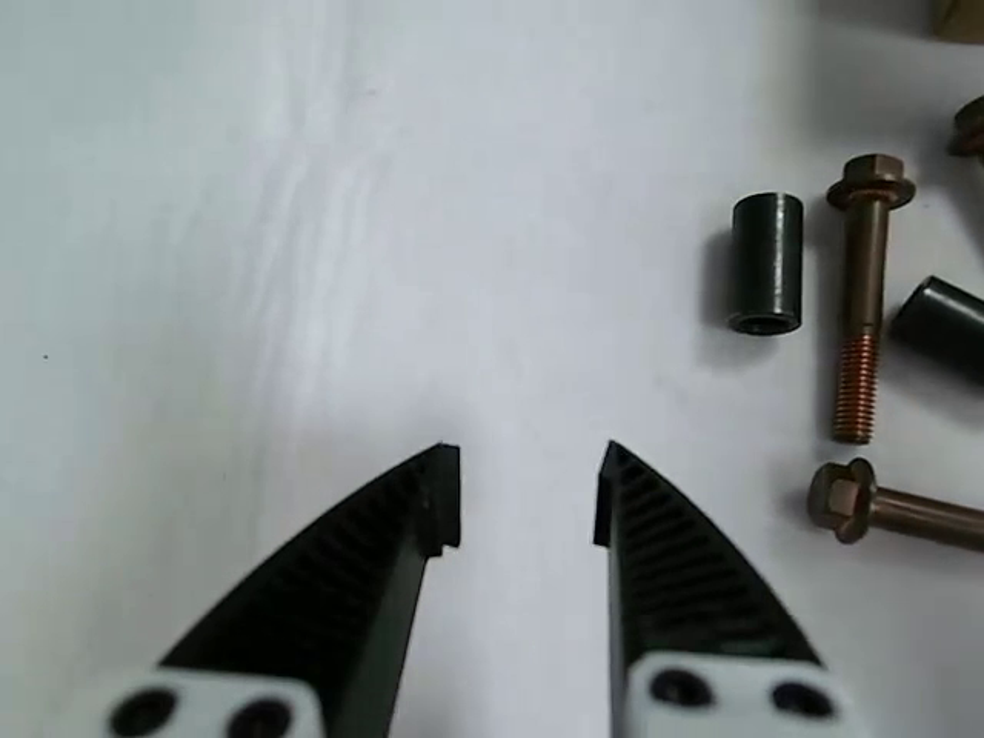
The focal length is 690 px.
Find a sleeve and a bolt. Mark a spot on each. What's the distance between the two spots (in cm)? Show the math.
Sleeve: pixel (766, 262), depth ≈ 17.5 cm
Bolt: pixel (861, 292), depth ≈ 17.6 cm
Difference in the image plane ≈ 2.5 cm
Depth difference = 17.6 − 17.5 = 0.1 cm
Straight-line distance = √(difference in the image plane² + depth difference²) = √(2.5² + 0.1²) = 2.5 cm
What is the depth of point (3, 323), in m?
0.235
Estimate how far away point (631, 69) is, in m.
0.224
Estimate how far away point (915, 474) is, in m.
0.175
